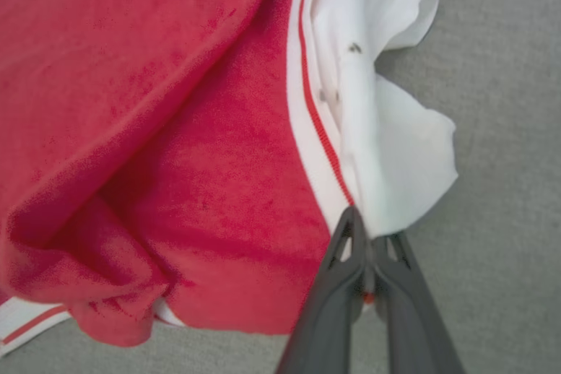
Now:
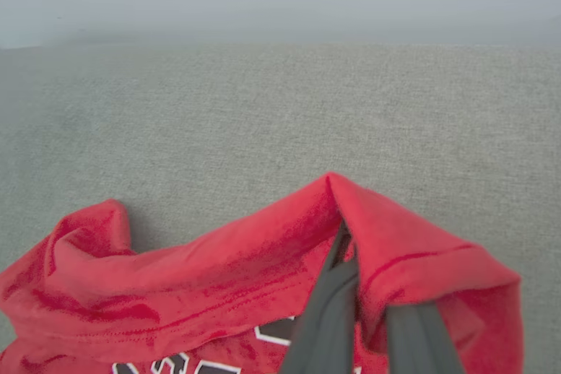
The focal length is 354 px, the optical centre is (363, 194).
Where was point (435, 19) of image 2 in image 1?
out of view
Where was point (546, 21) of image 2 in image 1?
out of view
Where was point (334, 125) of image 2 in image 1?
out of view
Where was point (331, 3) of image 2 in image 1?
out of view
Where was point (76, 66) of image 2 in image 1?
out of view
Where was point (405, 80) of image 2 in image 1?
out of view
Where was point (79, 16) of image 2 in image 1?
out of view
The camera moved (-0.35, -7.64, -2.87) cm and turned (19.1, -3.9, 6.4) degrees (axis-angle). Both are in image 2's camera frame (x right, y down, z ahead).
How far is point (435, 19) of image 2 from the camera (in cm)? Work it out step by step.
Same point in image 1: out of view, so can't triangulate
Depth ≈ 44.1 cm
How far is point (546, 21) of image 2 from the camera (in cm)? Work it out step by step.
Same point in image 1: out of view, so can't triangulate
Depth ≈ 41.3 cm
